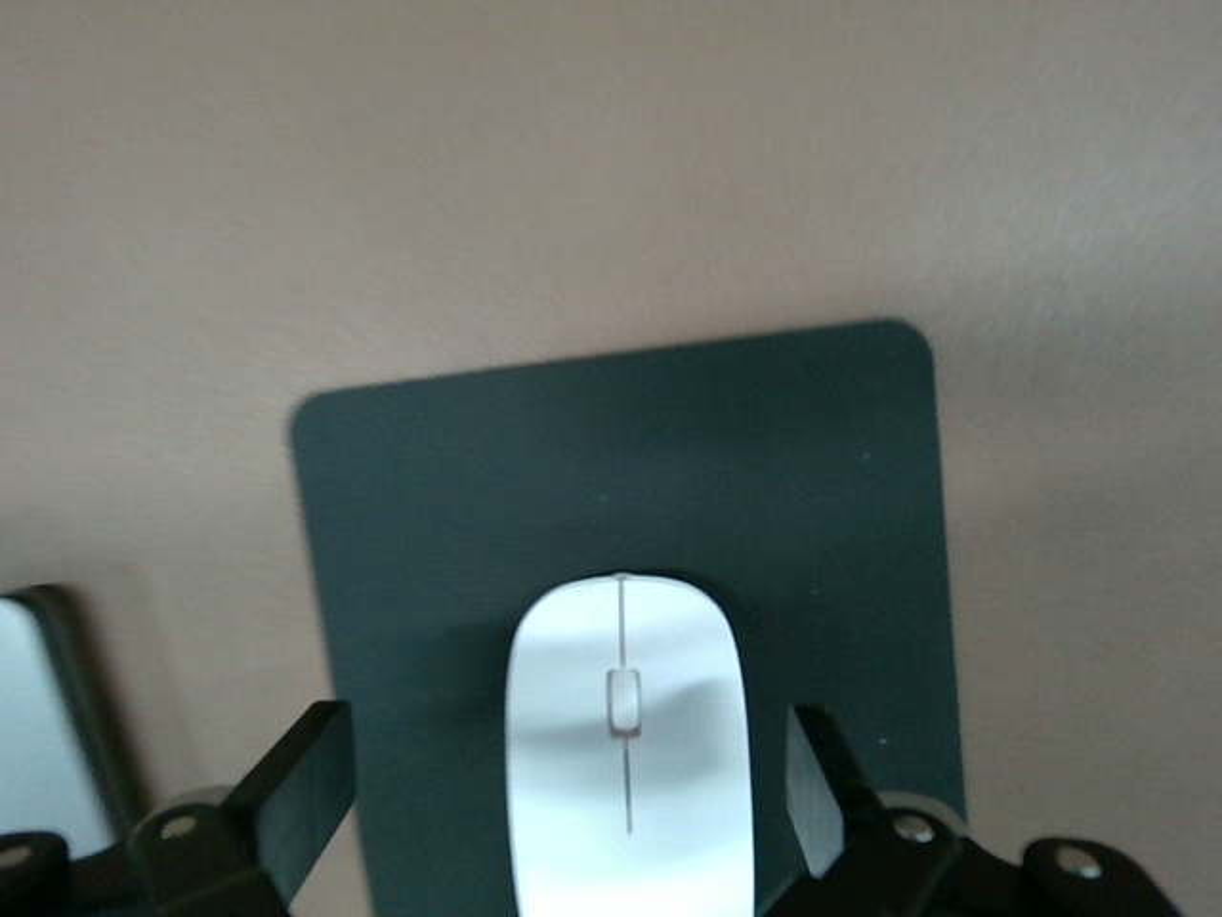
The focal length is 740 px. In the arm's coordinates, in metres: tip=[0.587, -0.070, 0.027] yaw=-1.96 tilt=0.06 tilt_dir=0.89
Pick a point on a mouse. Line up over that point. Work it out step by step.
Mouse: at (623, 736)
Going straight down, the gripper lands at: (575, 728)
Offset right in the image ≈ 0.012 m
Offset up in the image ≈ -0.002 m
Image right, in the arm's axes = (cos(yaw), sin(yaw)) = (cos(-1.96), sin(-1.96)) = (-0.379, -0.925)
Image up, in the arm's axes = (-sin(yaw), cos(yaw)) = (0.925, -0.379)
Move = offset right · image right + offset up · image up = 0.012 · (-0.379, -0.925) + (-0.002) · (0.925, -0.379) = (-0.006, -0.010) m
Target = tip + move = (0.587, -0.070) + (-0.006, -0.010) = (0.581, -0.080) m
Distance to move = √((-0.006)² + (-0.010)²) = 0.012 m
Already lined up (within 0.02 m)? 0.012 < 0.02, so yes
